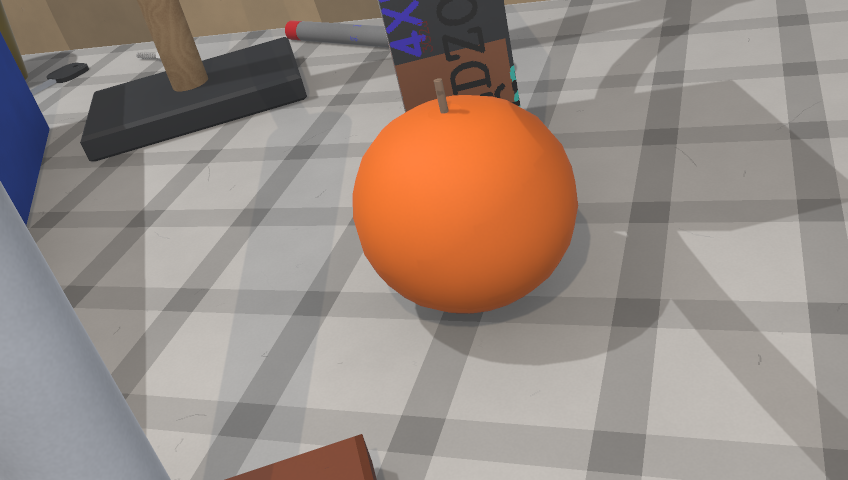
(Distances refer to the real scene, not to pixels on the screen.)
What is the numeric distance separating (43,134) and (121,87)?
0.051 meters

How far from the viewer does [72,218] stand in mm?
388

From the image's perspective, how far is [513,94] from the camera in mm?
287

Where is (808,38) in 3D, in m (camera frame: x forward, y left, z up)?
(0.382, -0.177, 0.093)

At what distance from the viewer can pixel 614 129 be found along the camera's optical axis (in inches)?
13.78

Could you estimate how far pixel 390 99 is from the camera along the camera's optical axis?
1.391 ft

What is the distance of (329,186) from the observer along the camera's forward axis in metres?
0.361

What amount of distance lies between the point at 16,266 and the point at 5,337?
0.010m

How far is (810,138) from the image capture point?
0.313 meters

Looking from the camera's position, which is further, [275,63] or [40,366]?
[275,63]

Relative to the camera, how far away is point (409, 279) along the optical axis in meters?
0.243

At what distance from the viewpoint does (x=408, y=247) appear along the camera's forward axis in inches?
9.31

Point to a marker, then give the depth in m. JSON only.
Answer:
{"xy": [337, 33], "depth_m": 0.499}

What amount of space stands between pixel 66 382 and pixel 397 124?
0.465 feet

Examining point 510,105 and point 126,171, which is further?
point 126,171

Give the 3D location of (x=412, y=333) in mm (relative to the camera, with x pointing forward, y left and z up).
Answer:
(268, 4, -30)

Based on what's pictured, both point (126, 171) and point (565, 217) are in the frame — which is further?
point (126, 171)

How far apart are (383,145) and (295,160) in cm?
15.0
